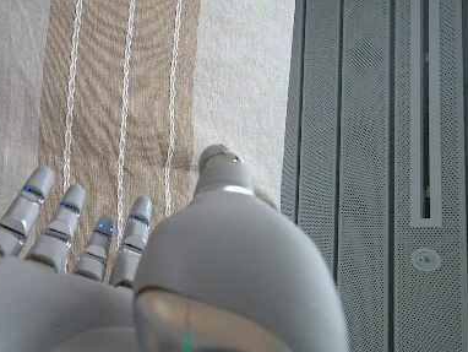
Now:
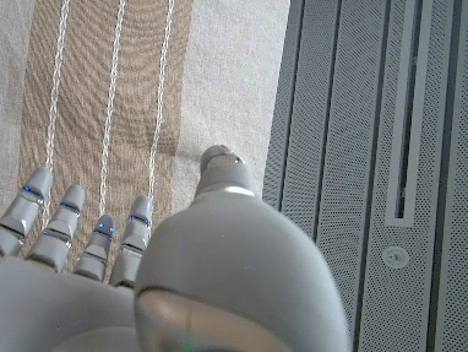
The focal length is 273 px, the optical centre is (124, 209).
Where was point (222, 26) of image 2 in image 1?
[228, 40]
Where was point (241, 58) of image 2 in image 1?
[250, 69]
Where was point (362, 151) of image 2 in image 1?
[379, 154]
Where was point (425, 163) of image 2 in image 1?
[448, 160]
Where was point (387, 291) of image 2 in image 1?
[420, 295]
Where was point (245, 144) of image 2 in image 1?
[259, 153]
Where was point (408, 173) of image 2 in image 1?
[431, 171]
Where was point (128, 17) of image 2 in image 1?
[136, 40]
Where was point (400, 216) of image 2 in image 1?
[426, 216]
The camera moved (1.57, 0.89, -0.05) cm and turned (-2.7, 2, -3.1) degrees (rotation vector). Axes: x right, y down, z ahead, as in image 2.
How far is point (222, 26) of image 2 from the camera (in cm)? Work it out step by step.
Same point in image 1: (228, 40)
Lens distortion: small, but non-square pixels can throw off triangulation
Estimated depth ≈ 63.8 cm
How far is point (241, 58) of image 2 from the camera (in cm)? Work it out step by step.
Same point in image 1: (250, 69)
Lens distortion: small, but non-square pixels can throw off triangulation
Estimated depth ≈ 66.1 cm
